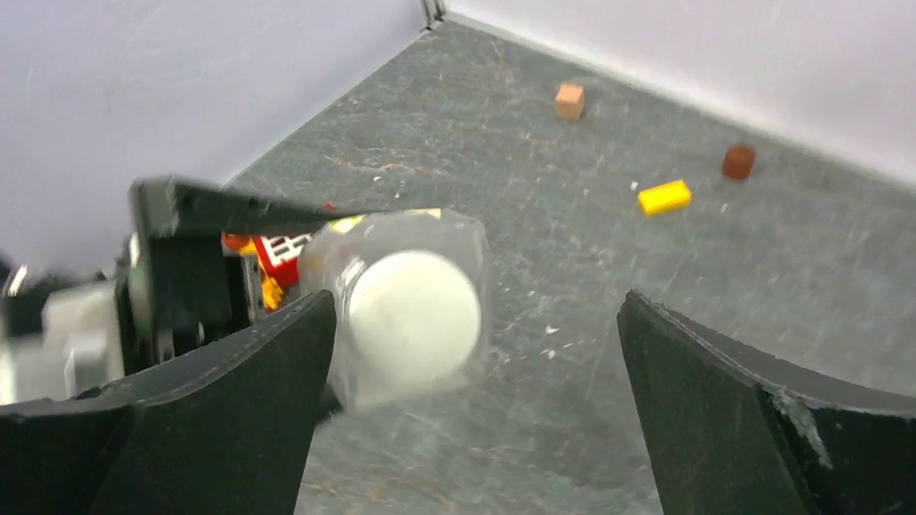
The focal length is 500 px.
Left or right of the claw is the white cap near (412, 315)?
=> Looks like left.
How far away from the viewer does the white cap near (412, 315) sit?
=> 142 mm or so.
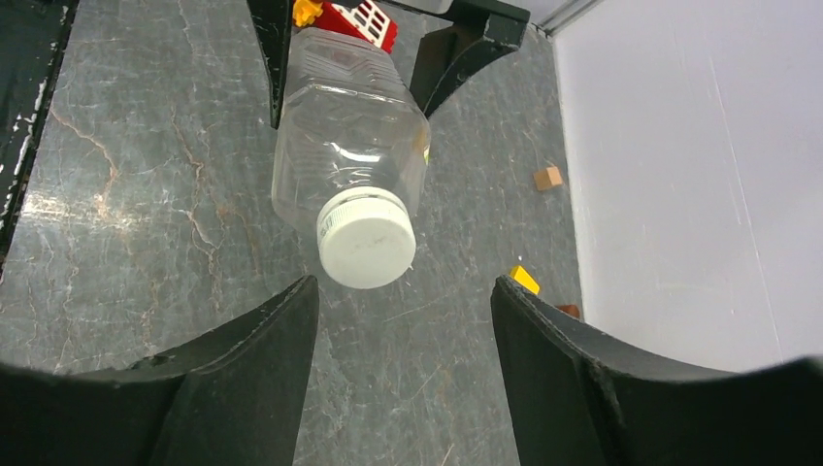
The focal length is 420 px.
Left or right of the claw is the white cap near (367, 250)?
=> Looks like left.
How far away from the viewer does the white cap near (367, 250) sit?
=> 169 mm or so.
